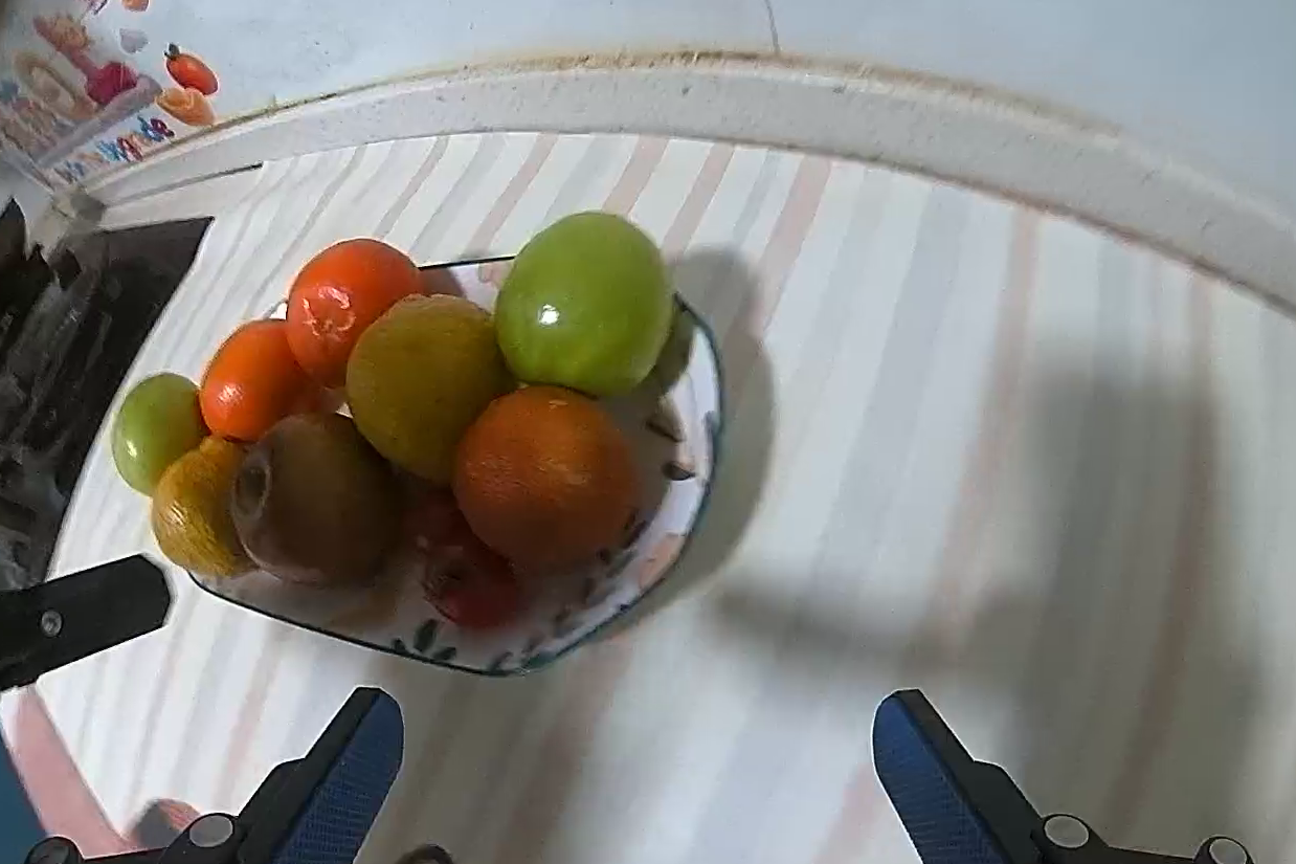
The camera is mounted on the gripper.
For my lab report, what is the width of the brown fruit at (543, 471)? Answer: 2.0 inches
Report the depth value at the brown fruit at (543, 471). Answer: 6.8 inches
